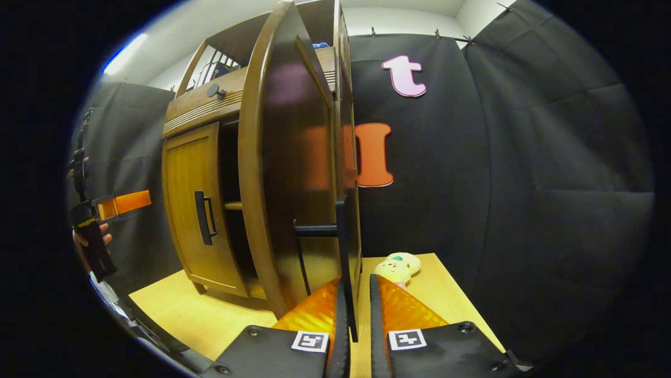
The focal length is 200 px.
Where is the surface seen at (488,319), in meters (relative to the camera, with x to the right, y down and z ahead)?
(0.838, 0.849, 0.623)

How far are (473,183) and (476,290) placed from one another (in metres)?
0.719

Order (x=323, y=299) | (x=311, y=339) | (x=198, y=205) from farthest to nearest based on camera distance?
(x=198, y=205) > (x=323, y=299) > (x=311, y=339)

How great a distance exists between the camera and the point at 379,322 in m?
0.071

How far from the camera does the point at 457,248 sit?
0.835 meters

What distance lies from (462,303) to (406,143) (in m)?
0.778

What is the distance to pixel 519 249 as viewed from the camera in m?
0.590

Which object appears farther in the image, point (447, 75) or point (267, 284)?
point (447, 75)

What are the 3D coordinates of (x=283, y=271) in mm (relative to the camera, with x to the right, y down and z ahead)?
(-39, 68, 131)

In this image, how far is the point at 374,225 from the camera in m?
0.922

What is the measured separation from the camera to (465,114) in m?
0.784

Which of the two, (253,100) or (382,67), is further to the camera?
(382,67)

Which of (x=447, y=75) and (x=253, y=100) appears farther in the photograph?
(x=447, y=75)

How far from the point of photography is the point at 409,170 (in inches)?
34.46

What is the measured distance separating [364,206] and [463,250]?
591 millimetres

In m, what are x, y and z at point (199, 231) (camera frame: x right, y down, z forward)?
(-0.380, 0.128, 0.445)

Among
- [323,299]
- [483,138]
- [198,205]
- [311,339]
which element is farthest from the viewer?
[483,138]

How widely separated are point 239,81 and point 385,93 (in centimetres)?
72.8

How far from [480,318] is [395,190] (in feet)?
2.315

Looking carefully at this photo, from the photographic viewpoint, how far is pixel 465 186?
2.664 ft

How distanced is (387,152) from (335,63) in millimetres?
594

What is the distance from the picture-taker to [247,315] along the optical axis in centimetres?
44.1

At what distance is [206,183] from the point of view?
1.399ft
